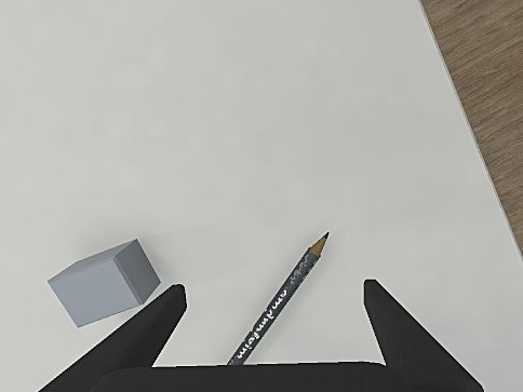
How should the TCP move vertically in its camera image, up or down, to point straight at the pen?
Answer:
Down.
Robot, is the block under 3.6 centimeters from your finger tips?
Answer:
No.
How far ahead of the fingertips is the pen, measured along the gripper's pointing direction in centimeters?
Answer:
About 3.6 centimeters.
